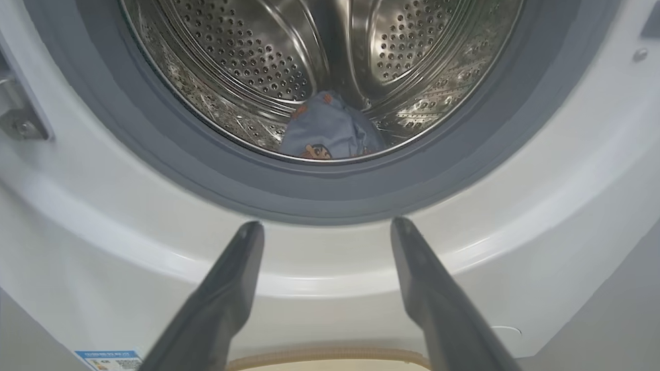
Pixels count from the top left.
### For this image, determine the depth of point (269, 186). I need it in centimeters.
About 26.9 centimeters

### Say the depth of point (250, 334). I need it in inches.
About 13.6 inches

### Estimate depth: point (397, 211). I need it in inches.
About 10.7 inches

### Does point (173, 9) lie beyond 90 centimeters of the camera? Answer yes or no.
No

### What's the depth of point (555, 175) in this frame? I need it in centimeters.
About 25.9 centimeters

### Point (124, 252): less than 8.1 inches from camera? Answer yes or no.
No

